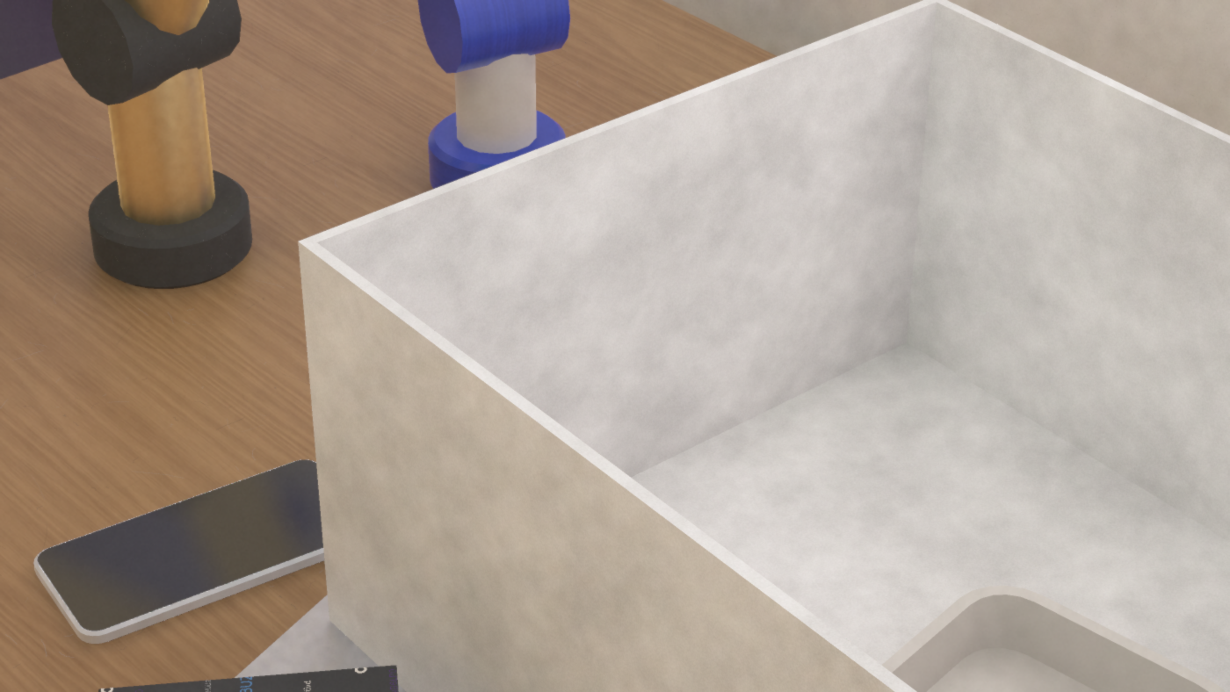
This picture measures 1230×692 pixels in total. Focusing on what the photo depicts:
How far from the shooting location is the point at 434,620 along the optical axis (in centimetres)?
108.0

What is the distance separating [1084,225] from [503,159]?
1.351ft

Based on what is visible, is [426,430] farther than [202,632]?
No

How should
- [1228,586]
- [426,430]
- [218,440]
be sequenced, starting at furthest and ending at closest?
[218,440] > [1228,586] > [426,430]

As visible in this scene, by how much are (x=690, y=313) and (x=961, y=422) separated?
0.583 feet

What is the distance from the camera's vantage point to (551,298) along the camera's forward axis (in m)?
1.165

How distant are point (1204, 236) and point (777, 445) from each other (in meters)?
0.262

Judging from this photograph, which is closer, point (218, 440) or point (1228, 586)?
point (1228, 586)

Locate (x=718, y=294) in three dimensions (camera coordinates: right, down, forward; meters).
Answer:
(0.054, -0.027, 1.246)

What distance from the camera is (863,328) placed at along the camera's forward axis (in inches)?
52.84

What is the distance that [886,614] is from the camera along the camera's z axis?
3.859ft

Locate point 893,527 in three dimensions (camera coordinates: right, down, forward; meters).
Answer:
(0.145, 0.094, 1.233)

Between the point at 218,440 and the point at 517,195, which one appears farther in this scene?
the point at 218,440

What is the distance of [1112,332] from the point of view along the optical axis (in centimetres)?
123.7

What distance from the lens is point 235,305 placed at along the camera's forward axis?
1413 millimetres

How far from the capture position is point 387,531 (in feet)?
3.561

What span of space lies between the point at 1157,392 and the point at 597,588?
0.406 meters

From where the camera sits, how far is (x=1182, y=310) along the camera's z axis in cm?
119.2

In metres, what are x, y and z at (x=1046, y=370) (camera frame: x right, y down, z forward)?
(0.234, 0.013, 1.288)

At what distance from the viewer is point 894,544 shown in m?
1.221

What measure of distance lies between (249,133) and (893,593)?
2.013 ft

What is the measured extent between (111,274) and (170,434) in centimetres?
16.6

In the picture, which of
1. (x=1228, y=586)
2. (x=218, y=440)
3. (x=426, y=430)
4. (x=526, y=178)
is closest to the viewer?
(x=426, y=430)
